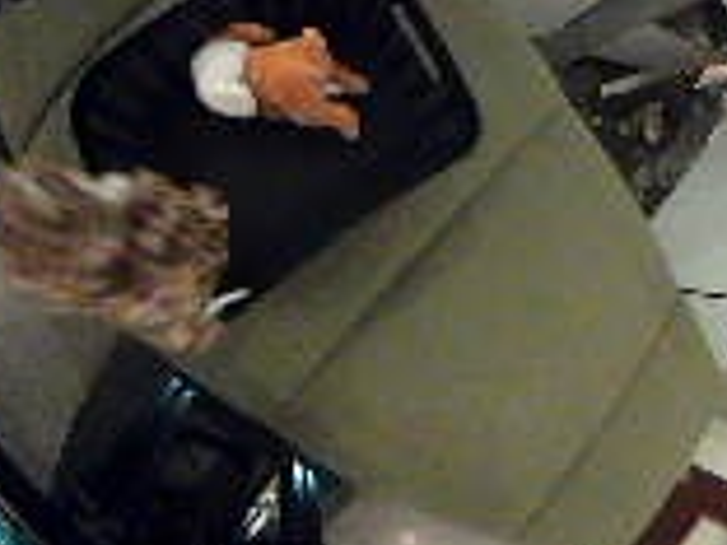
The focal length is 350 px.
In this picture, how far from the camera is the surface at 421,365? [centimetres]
Approx. 52.1cm.
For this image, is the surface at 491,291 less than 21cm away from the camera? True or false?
False.
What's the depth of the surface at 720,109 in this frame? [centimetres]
Approx. 317.0cm.
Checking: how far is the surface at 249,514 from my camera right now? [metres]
Approx. 0.621m.
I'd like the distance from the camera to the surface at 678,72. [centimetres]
Approx. 398.5cm.
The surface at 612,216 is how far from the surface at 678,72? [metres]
Approx. 6.949m.
